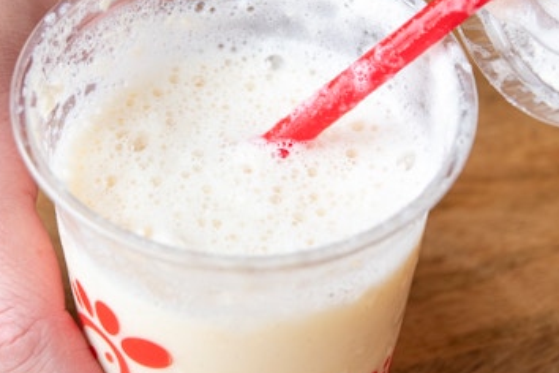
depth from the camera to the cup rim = 36.8 centimetres.
